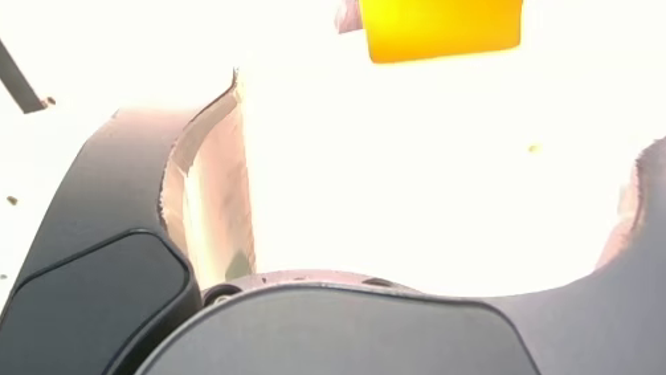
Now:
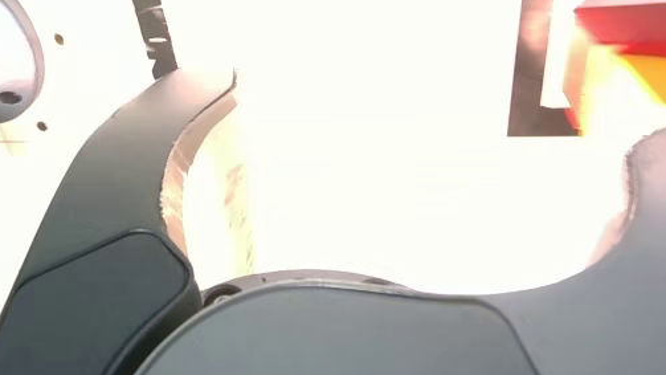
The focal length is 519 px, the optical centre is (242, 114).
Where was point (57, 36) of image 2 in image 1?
out of view
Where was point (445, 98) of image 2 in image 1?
[257, 6]
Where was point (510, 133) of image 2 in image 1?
[341, 32]
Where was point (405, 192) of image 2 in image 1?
[261, 124]
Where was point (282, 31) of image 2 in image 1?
out of view
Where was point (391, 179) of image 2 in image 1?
[241, 112]
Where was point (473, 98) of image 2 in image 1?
[286, 0]
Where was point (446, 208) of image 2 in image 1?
[310, 134]
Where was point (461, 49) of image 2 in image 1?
out of view
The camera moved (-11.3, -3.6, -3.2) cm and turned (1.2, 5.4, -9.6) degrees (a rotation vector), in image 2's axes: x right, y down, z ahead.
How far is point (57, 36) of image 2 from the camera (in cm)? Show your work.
In image 1: out of view, so can't triangulate
Depth ≈ 30.3 cm
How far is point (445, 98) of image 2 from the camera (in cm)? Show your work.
In image 1: (257, 6)
Lens distortion: small
With the camera's turn undone = (257, 6) rotated by (-1.2, -5.4, 9.6) degrees = (225, 17)
Disparity in x = 225 - 445 = -220 px
Pixels from centre = 225 - 242 = -17 px
Depth = (focal length * move right - pixels from centre * move ahead) / disparity = (519 * (-11.3) - (-17) * (-3.2)) / (-220) = (-5864.7 - 54.4) / (-220) = -5919.1 / (-220) = 26.9 cm
